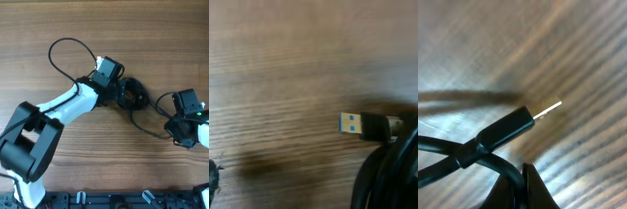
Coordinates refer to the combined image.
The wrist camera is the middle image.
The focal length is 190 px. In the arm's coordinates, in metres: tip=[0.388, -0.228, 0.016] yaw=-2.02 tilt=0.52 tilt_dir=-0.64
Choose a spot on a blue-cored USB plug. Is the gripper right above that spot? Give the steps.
Blue-cored USB plug: pixel (353, 123)
Spot straight below the gripper: (295, 160)
Error right in the image ≈ 0.035 m
Error up in the image ≈ 0.024 m
Image right, in the arm's axes = (cos(yaw), sin(yaw)) = (cos(-2.02), sin(-2.02)) = (-0.434, -0.901)
Image up, in the arm's axes = (-sin(yaw), cos(yaw)) = (0.901, -0.434)
Move = error right × image right + error up × image up = 0.035 × (-0.434, -0.901) + 0.024 × (0.901, -0.434) = (0.006, -0.042) m
Target = tip + move = (0.388, -0.228) + (0.006, -0.042) = (0.394, -0.270) m
Distance to move = √(0.006² + (-0.042)²) = 0.042 m
Lined up (within 0.02 m)? 0.042 ≥ 0.02, so no
